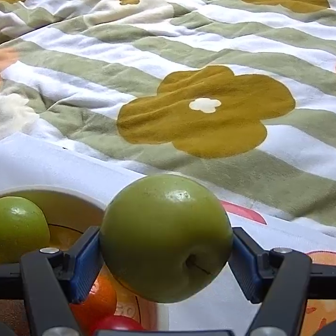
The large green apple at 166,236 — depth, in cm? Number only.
11.3

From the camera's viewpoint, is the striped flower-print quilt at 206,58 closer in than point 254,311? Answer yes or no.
no

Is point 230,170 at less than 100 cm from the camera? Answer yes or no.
yes

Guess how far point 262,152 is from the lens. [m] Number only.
0.496

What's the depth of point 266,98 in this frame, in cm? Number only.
58.6

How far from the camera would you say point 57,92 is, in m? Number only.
0.677

